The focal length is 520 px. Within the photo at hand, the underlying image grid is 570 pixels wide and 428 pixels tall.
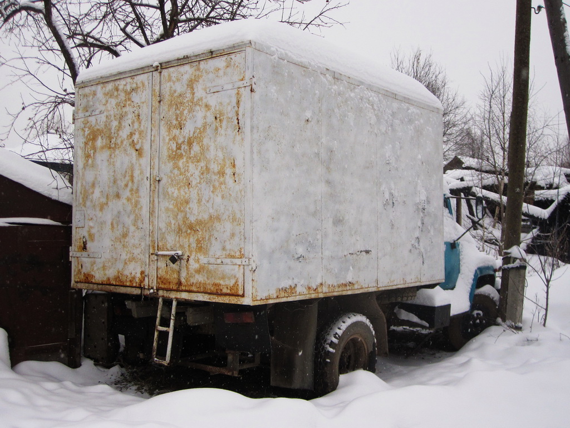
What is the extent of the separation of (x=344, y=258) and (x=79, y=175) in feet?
9.28

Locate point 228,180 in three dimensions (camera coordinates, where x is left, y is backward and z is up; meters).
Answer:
(0.45, -4.11, 0.26)

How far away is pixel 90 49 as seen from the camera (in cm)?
985

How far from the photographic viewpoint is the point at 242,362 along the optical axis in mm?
5066

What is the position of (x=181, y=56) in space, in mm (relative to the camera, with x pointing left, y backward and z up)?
(891, -4465, 1361)

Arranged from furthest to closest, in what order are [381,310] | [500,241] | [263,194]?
[500,241] > [381,310] > [263,194]

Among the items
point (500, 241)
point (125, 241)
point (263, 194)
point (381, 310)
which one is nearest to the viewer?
point (263, 194)

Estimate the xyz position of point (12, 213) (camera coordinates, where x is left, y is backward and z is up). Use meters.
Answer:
(2.89, -5.49, 0.00)

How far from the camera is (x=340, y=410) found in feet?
13.2

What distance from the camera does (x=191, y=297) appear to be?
14.1 feet

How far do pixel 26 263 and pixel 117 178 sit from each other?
57.1 inches

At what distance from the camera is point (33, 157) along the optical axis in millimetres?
9383

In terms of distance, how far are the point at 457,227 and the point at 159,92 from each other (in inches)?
183

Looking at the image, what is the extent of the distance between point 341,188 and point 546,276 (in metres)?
3.63

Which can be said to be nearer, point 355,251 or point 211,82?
point 211,82

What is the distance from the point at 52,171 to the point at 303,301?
12.6 ft

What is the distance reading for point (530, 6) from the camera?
290 inches

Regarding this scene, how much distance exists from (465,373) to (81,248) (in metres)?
4.07

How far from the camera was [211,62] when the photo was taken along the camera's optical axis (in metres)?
4.28

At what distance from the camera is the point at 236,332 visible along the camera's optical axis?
4395 millimetres

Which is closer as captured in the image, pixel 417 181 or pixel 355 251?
pixel 355 251

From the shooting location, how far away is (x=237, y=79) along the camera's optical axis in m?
4.11
